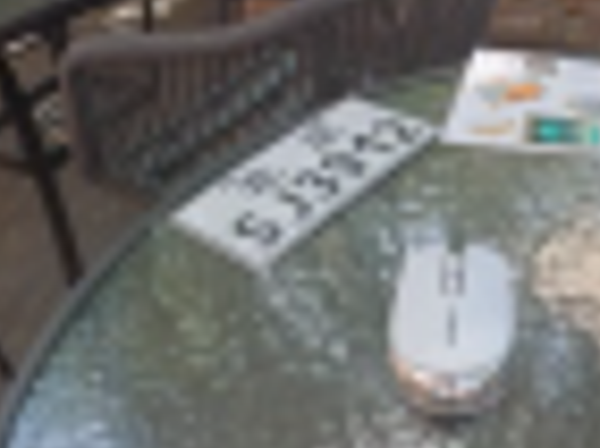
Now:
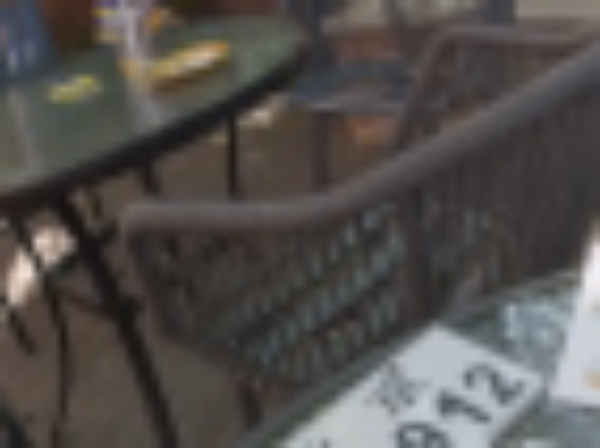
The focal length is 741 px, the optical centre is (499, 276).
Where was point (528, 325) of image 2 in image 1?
[423, 97]
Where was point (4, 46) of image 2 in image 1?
out of view
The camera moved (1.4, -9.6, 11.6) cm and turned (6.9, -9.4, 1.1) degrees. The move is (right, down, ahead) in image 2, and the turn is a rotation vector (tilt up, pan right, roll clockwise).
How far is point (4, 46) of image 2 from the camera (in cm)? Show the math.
In image 1: out of view, so can't triangulate
Estimated depth: about 175.0 cm
